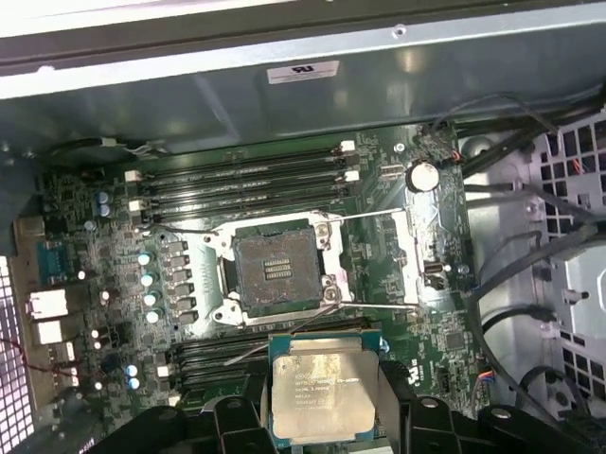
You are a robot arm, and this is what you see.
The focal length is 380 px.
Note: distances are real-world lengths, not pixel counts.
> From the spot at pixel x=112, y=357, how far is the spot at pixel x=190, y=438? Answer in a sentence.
Measured in 3D, the distance from the spot at pixel x=112, y=357 to the spot at pixel x=190, y=438 is 0.207 m.
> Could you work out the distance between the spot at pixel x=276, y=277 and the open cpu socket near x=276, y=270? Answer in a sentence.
Taking depth into account, the spot at pixel x=276, y=277 and the open cpu socket near x=276, y=270 are 0.006 m apart.
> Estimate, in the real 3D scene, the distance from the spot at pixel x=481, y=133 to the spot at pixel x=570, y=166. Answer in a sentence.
Taking depth into account, the spot at pixel x=481, y=133 and the spot at pixel x=570, y=166 are 0.066 m apart.
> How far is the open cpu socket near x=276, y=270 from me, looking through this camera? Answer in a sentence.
The range from the camera to the open cpu socket near x=276, y=270 is 0.270 m.
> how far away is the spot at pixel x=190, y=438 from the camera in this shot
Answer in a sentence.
The estimated depth of the spot at pixel x=190, y=438 from the camera is 0.096 m.
